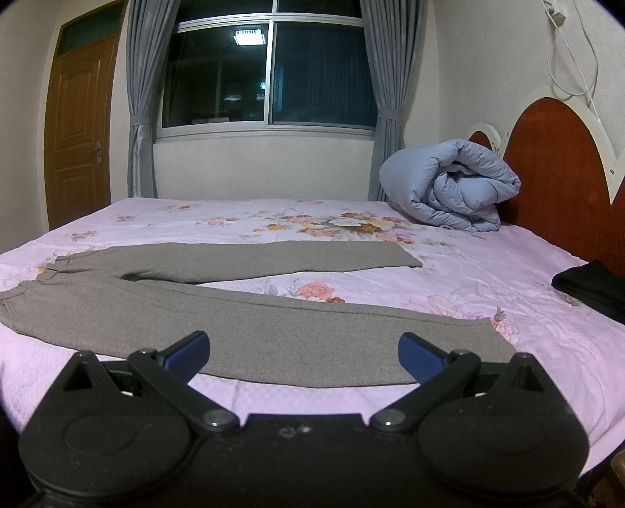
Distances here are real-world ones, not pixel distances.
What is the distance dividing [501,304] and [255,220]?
29.55 inches

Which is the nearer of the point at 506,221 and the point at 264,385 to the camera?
the point at 264,385

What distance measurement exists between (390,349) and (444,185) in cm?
79.8

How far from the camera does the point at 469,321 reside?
1.230 feet

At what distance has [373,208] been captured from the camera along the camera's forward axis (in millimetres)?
1283

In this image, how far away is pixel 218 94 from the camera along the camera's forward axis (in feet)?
5.628

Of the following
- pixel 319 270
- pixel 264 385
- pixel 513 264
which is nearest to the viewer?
pixel 264 385

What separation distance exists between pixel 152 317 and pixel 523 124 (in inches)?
53.54

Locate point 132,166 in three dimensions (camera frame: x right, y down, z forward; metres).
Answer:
(-1.178, -0.677, 1.604)

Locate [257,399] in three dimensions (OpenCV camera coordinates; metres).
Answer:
(-0.047, 0.123, 0.246)

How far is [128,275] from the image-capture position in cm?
45.0

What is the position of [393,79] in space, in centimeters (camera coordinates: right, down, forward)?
(56.7, -123.8, 156.3)

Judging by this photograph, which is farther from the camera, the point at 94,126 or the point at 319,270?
the point at 94,126

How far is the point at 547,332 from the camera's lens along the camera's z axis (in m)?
0.336

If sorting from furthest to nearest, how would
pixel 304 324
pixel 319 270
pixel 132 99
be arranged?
pixel 132 99 → pixel 319 270 → pixel 304 324

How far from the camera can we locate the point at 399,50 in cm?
147.9

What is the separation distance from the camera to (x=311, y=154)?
1.839 metres

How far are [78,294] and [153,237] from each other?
37.9cm

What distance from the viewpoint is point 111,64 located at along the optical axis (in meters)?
1.418

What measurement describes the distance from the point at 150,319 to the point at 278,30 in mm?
2123

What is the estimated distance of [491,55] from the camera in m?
0.977

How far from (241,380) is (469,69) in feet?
6.228
